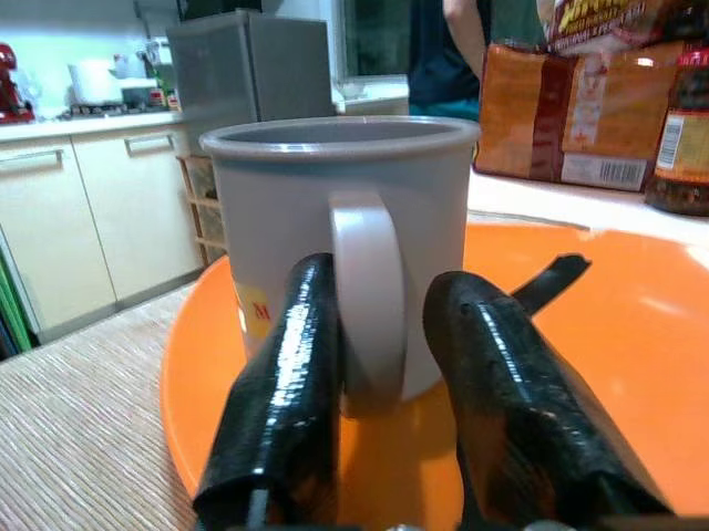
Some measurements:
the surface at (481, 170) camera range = 472 millimetres
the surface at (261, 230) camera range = 122 millimetres
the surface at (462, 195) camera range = 135 millimetres
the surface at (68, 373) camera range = 170 millimetres
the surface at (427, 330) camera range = 96 millimetres
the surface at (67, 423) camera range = 145 millimetres
